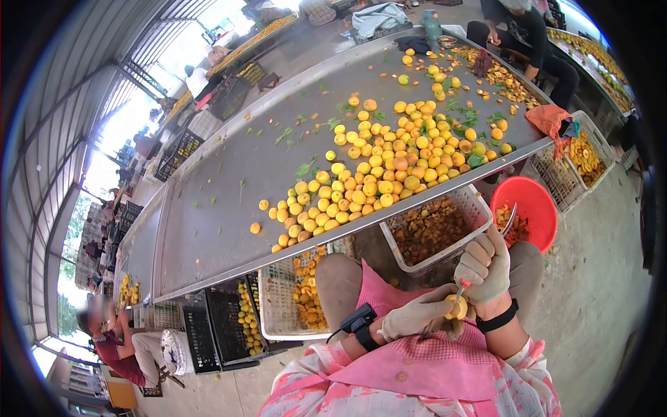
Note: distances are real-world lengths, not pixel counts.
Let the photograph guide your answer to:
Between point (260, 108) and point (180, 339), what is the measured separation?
1.517 m

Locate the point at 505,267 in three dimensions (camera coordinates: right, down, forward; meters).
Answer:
(0.257, 0.068, 0.235)

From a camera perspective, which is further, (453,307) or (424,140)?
(424,140)

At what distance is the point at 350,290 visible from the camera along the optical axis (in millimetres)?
514

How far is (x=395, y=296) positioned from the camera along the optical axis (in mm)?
632

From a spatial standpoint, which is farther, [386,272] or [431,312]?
[386,272]

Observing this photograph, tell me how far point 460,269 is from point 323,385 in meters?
0.268

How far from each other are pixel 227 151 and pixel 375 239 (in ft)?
3.184

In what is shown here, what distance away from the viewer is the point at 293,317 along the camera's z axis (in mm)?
938

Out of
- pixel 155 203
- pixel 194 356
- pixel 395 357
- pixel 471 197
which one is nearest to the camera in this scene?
pixel 395 357

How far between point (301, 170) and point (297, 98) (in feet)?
1.726

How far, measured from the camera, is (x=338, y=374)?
26.8cm

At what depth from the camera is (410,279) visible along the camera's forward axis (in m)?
0.832

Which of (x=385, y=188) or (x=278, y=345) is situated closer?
(x=385, y=188)

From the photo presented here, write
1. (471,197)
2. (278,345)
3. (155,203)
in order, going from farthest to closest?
1. (155,203)
2. (278,345)
3. (471,197)

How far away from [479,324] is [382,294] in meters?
0.360

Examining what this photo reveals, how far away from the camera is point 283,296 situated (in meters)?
0.934

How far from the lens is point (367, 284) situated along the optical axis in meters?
0.562

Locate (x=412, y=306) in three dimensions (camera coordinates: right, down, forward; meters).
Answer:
(0.126, 0.133, 0.299)

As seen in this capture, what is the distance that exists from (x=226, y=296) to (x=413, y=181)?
1.148 metres

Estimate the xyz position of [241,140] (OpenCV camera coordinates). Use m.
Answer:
(-0.517, -0.462, 1.088)

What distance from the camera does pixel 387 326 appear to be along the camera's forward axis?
31.8cm

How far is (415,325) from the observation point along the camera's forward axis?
29.1cm
